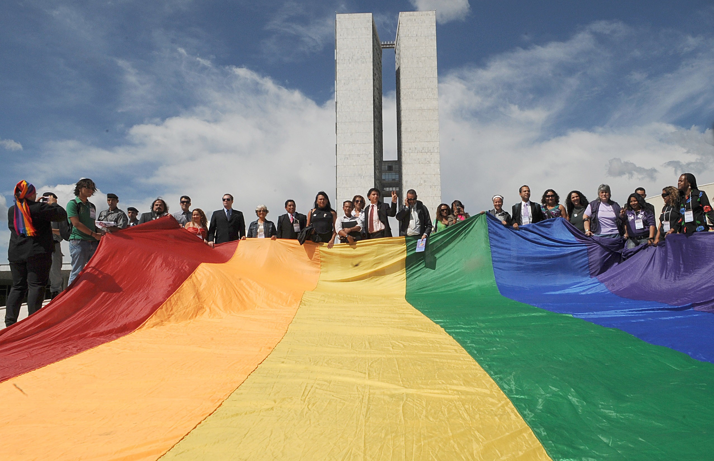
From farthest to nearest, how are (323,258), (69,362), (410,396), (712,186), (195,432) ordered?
(712,186)
(323,258)
(69,362)
(410,396)
(195,432)

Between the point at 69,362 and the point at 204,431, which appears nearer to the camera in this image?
the point at 204,431

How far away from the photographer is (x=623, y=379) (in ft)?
6.63

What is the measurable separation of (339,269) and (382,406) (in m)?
3.84

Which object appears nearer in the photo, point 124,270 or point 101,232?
point 124,270

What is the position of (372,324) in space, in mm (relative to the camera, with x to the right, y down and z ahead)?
(137, 814, 3336)

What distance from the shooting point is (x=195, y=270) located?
426cm

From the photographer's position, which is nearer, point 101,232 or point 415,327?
point 415,327

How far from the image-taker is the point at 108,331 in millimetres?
3260

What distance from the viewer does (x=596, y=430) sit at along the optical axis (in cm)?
153

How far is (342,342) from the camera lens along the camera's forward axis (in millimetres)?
2801

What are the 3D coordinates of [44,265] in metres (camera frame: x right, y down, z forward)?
(-3.07, 0.34, 3.79)

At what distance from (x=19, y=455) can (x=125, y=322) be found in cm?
211

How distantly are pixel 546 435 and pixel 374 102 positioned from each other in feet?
117

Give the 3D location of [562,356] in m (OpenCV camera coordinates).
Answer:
(1.26, 0.77, 2.36)

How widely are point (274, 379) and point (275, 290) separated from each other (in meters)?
2.28

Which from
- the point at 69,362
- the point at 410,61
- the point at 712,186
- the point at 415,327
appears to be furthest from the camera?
the point at 410,61

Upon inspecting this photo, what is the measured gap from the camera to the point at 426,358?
8.00 feet

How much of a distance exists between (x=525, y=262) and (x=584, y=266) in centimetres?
80

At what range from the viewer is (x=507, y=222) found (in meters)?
6.36

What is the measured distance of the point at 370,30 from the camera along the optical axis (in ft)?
114

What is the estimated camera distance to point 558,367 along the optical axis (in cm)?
219

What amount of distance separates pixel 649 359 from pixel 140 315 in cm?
391
